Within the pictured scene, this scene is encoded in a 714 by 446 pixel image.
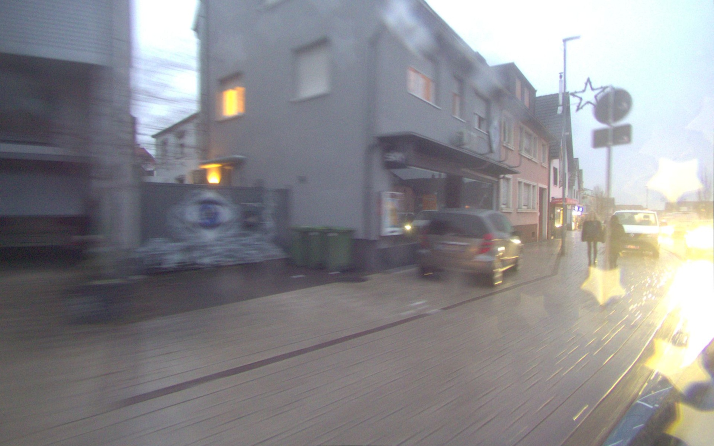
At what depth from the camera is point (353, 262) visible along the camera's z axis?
9.24m

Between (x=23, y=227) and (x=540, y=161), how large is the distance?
2455cm

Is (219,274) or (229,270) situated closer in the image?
(219,274)

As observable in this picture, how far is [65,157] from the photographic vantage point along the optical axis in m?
7.50

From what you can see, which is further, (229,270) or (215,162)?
(215,162)

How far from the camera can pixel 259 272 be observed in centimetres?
878

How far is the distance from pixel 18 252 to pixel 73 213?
2.47 m

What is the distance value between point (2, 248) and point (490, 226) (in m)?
10.1

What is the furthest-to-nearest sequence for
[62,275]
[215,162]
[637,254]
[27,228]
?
[637,254] → [215,162] → [27,228] → [62,275]

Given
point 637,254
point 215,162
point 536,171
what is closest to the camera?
point 215,162

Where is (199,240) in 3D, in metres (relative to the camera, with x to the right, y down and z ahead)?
(-3.76, 0.51, 9.06)

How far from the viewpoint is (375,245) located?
29.7ft

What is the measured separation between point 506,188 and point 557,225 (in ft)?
44.3

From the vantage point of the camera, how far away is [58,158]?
24.3 ft

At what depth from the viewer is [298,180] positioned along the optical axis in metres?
10.6

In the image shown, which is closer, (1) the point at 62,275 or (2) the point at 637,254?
(1) the point at 62,275

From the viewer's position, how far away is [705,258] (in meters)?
15.0

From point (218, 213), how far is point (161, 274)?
76.0 inches

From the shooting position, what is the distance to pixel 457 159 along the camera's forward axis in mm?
12384

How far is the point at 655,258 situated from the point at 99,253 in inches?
680

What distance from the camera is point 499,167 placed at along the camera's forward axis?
14.5 metres

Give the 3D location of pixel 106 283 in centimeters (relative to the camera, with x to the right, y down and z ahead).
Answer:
(-312, 79, 469)

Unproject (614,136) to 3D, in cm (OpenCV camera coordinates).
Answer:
(458, -139, 646)
